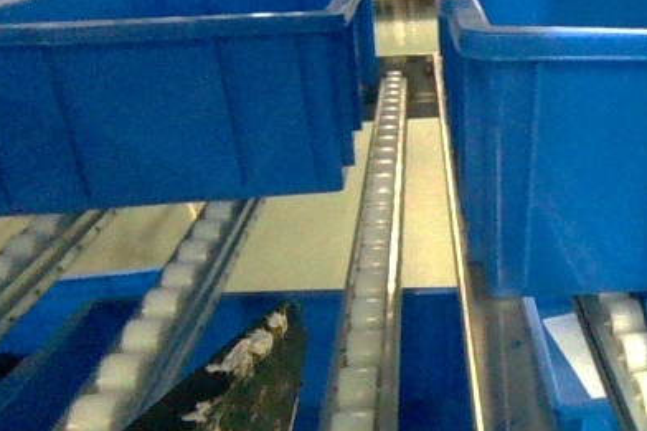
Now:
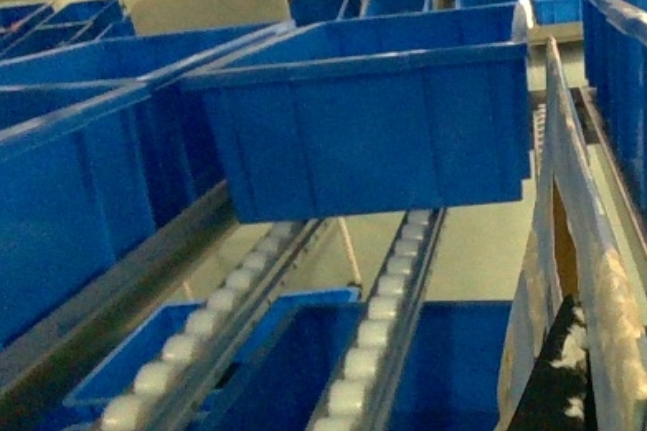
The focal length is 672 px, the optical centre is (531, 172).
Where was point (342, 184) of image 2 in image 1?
[124, 168]
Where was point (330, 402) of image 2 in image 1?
out of view
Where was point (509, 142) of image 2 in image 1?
[325, 125]
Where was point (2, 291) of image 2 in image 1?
out of view
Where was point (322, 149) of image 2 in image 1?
[95, 127]
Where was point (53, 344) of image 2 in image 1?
out of view
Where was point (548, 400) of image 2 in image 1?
on the gripper
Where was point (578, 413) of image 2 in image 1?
on the gripper
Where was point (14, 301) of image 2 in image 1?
out of view
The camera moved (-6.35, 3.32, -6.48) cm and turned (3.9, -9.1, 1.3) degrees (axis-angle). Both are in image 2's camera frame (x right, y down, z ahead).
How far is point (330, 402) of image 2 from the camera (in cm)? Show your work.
Same point in image 1: out of view, so can't triangulate
Depth by eye: about 41.5 cm
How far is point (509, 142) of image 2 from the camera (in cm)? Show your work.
Same point in image 1: (325, 125)
Lens distortion: small
Without the rotation = (325, 125) rotated by (-3.9, 9.1, -1.3) degrees = (437, 175)
Disparity in x = 437 - 509 = -72 px
Pixels from centre = 437 - 531 = -94 px
Depth = (focal length * move right - pixels from centre * move ahead) / disparity = (672 * (-6.35) - (-94) * (-6.48)) / (-72) = (-4267.2 - 609.12) / (-72) = -4876.32 / (-72) = 67.7 cm
